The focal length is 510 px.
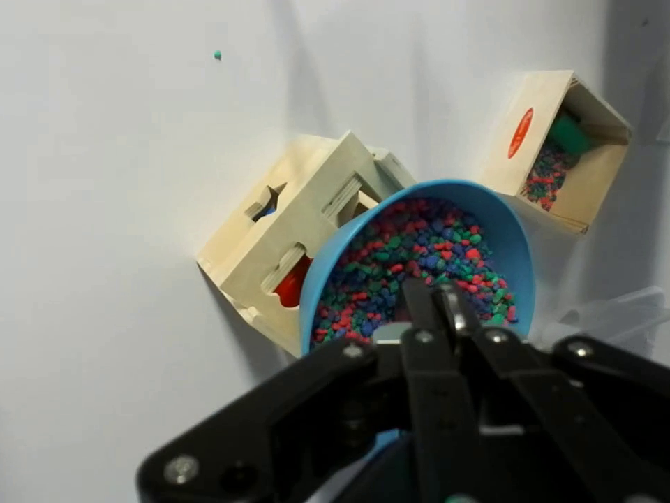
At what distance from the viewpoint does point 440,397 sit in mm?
96

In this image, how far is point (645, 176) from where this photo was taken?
68.1cm

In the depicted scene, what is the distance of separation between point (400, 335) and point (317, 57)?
0.35 meters

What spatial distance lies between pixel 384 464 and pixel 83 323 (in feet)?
1.22

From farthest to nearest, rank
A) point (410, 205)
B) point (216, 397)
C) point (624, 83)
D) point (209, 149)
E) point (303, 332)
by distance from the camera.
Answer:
1. point (624, 83)
2. point (216, 397)
3. point (209, 149)
4. point (410, 205)
5. point (303, 332)

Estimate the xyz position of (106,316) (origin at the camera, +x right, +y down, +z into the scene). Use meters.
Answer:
(-0.180, 0.052, 0.406)

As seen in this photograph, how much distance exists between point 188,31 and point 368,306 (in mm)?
244

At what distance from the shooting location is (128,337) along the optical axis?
418 mm

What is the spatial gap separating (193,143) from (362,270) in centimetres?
19.0

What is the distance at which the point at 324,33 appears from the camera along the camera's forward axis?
426 millimetres

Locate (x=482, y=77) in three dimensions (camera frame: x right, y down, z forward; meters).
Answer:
(0.148, -0.174, 0.512)

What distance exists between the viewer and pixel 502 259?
34.5 centimetres

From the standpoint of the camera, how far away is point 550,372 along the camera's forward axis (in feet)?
0.34

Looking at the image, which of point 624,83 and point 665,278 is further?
point 665,278

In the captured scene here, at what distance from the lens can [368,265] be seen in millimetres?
297

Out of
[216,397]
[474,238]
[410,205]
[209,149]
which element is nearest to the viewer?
[410,205]

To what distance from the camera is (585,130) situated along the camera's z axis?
570 millimetres

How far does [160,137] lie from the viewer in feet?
1.28

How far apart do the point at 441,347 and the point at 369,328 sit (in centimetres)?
18.4

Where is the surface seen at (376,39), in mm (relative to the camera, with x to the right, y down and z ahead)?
(36, -185, 448)

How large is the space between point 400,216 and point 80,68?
244 millimetres

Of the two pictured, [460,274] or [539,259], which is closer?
[460,274]

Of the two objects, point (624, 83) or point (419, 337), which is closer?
point (419, 337)
